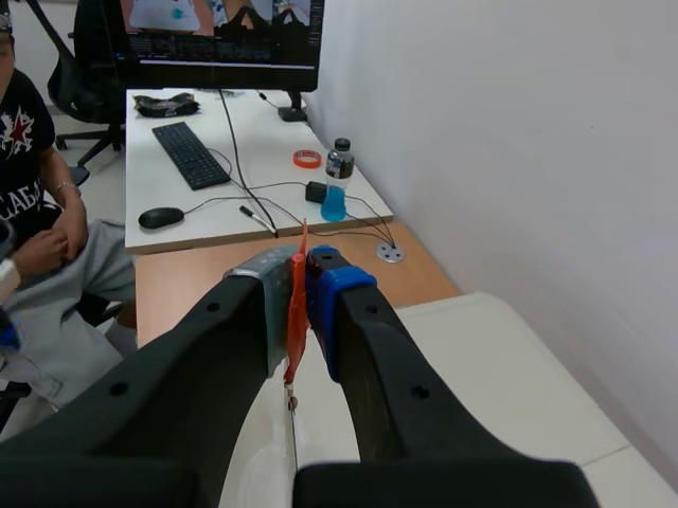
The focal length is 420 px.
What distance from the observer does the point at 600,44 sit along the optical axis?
602 mm

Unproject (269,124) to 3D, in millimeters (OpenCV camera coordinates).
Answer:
(-280, -474, 1538)

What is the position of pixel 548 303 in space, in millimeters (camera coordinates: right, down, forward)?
(374, 95, 759)

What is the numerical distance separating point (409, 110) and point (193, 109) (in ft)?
2.89

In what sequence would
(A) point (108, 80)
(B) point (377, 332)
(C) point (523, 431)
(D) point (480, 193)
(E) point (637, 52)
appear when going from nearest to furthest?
(B) point (377, 332), (C) point (523, 431), (E) point (637, 52), (D) point (480, 193), (A) point (108, 80)

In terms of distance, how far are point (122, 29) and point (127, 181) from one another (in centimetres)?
41.8

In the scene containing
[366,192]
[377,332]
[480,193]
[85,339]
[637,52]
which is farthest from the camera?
[366,192]

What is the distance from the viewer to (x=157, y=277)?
897mm

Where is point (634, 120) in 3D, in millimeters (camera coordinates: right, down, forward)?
(406, -185, 574)

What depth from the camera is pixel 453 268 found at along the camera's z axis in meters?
1.00

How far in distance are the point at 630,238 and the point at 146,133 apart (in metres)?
1.38

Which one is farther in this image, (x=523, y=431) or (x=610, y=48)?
(x=610, y=48)

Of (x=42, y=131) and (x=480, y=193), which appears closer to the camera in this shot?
(x=480, y=193)

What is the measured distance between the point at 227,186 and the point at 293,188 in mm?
190

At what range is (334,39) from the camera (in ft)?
4.58

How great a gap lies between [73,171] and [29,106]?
11.37 inches

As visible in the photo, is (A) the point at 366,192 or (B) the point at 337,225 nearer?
(B) the point at 337,225

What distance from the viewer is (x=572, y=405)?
0.54m

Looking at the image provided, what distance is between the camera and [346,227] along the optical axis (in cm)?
113.5

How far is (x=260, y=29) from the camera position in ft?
3.98

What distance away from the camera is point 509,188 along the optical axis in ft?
2.63

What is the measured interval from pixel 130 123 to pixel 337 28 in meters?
0.77

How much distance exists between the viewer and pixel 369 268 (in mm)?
1014
